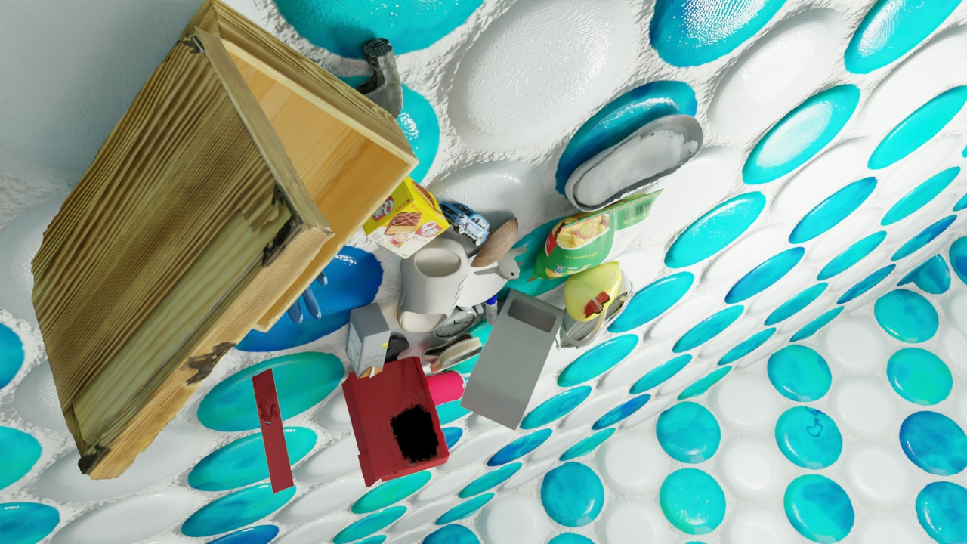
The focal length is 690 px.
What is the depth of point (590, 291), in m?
1.306
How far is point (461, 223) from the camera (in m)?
1.020
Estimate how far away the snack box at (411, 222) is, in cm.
95.0
